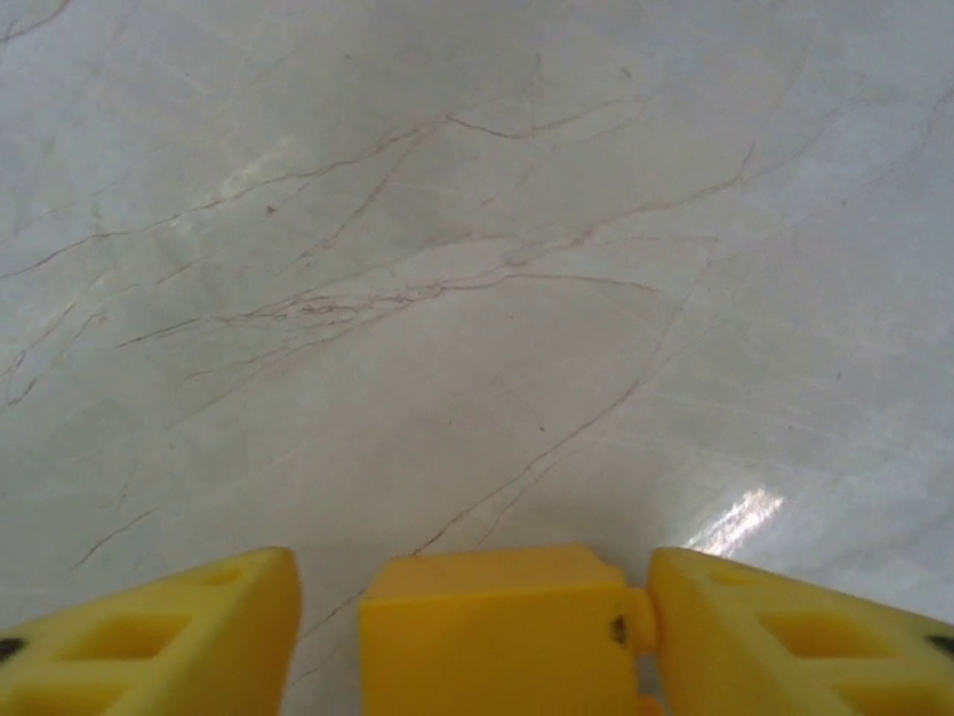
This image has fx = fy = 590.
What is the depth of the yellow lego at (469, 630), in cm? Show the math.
Real size ≈ 4.4 cm
Opposite edges: (359, 630), (655, 630)
Size in the image = 655 - 359 = 296 px
Depth = focal length × real size / size in the image = 590 × 4.4 / 296 = 8.8 cm
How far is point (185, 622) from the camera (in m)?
0.07
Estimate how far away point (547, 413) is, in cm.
11.7
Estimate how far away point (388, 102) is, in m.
0.12
